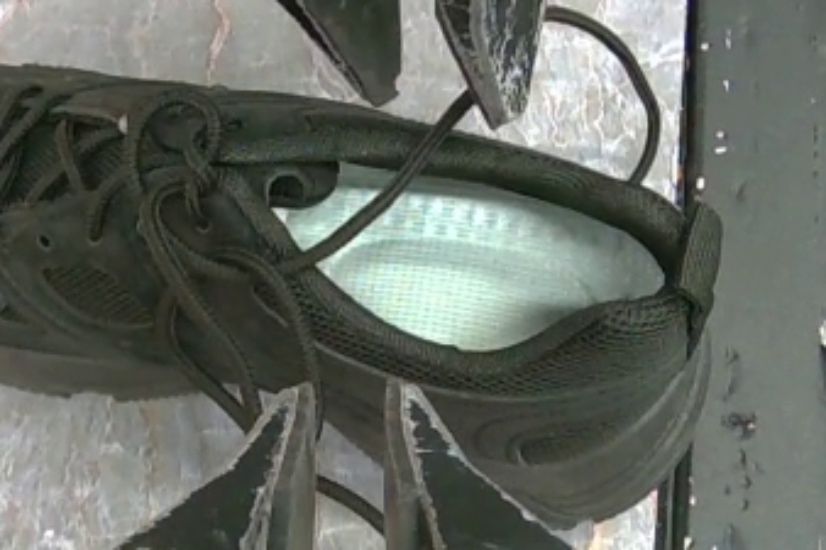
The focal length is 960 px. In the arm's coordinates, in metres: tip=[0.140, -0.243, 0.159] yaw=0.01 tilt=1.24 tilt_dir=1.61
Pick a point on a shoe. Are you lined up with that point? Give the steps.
Shoe: at (76, 231)
Spot straight below the gripper: (404, 526)
Error right in the picture ≈ -0.070 m
Error up in the picture ≈ 0.058 m
Picture right, in the arm's axes = (cos(yaw), sin(yaw)) = (cos(0.01), sin(0.01)) = (1.000, 0.010)
Picture up, in the arm's axes = (-sin(yaw), cos(yaw)) = (-0.010, 1.000)
Move = error right * picture right + error up * picture up = -0.070 * (1.000, 0.010) + 0.058 * (-0.010, 1.000) = (-0.071, 0.057) m
Goal = tip + move = (0.140, -0.243) + (-0.071, 0.057) = (0.069, -0.186) m
Length of the move = sqrt((-0.071)^2 + 0.057^2) = 0.091 m
Lined up (within 0.02 m)? 0.091 >= 0.02, so no
